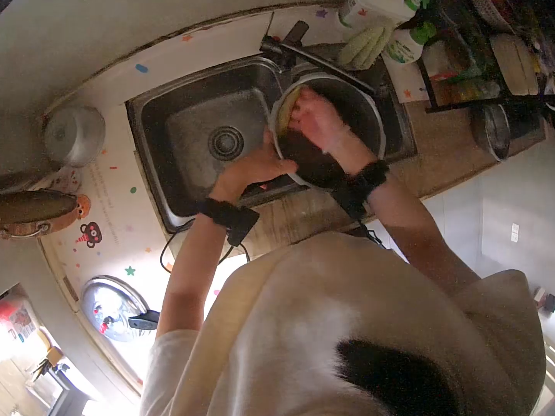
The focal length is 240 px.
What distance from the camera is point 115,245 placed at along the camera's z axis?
50.8 cm

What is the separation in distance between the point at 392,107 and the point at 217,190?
554 mm

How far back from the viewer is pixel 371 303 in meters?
0.198

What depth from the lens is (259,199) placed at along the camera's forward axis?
0.553 meters

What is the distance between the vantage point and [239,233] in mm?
403

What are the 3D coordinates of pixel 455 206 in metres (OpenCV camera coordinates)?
(1.428, -0.031, 1.498)

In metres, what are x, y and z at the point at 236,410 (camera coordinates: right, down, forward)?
(-0.030, 0.169, 0.142)

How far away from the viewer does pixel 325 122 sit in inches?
14.21

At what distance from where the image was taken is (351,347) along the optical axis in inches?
6.22

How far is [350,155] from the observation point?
1.170 ft

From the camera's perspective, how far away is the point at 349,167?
0.360m

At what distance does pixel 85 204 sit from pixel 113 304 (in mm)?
298

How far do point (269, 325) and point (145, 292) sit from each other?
48.3cm

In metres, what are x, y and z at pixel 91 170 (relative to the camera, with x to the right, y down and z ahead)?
(-0.475, -0.106, 0.467)

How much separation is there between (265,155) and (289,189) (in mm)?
178

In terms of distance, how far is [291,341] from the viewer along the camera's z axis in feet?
0.634
